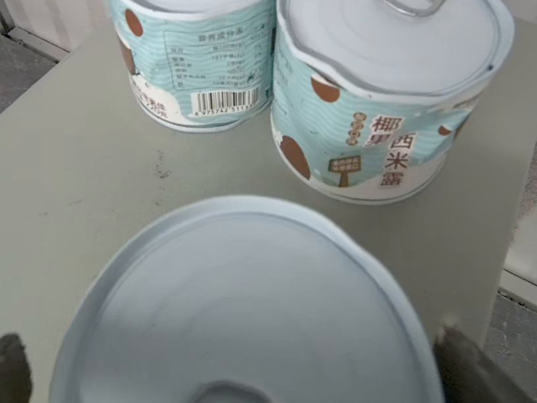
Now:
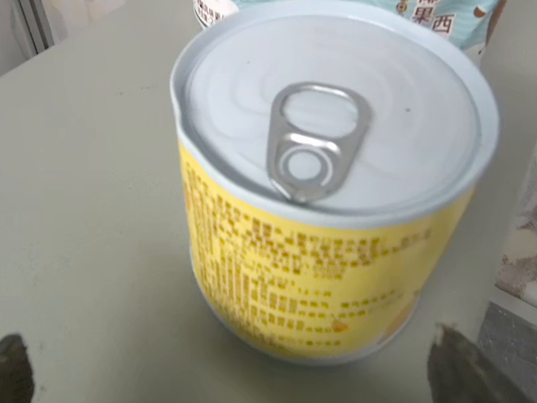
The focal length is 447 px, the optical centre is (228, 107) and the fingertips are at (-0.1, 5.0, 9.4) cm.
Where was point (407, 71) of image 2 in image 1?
[340, 338]
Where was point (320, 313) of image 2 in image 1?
out of view
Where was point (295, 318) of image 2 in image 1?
out of view
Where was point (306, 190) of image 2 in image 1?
out of view
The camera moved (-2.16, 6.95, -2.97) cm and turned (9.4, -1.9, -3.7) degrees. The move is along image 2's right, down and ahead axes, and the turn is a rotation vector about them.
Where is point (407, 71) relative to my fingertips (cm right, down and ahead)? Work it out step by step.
Same point in image 1: (340, 338)
Lens distortion: small
With the camera's turn undone = (340, 338) rotated by (-9.4, 1.9, 3.7) degrees = (350, 452)
Shift in y = 452 − 71 = 381 px
Pixels from centre = 452 − 107 = 345 px
Depth = (focal length × move down − pixels from centre × move ahead) ÷ shift = (447 × 6.95 − 345 × (-2.97)) ÷ 381 = (3106.65 − (-1024.65)) ÷ 381 = 4131.3 ÷ 381 = 10.8 cm
Right of the camera = (x − centre x) × depth ÷ focal length = (407 − 228) × 10.8 ÷ 447 = 4.3 cm
Down from the camera = (y − centre y) × depth ÷ focal length = (71 − 107) × 10.8 ÷ 447 = -0.9 cm
Offset = (right, down, depth) − fingertips = (4.3, -0.9, 10.8) − (-0.1, 5.0, 9.4) = (4.4, -5.9, 1.4) cm
Between the fingers? no
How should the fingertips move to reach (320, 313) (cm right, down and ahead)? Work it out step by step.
Same point in image 1: out of view, so can't triangulate
Depth ≈ 10.0 cm
Right of the camera ≈ 2.0 cm
Down from the camera ≈ 4.3 cm
Offset = (right, down, depth) − fingertips = (2.0, 4.3, 10.0) − (-0.1, 5.0, 9.4) = (2.1, -0.7, 0.6) cm
Between the fingers? maybe
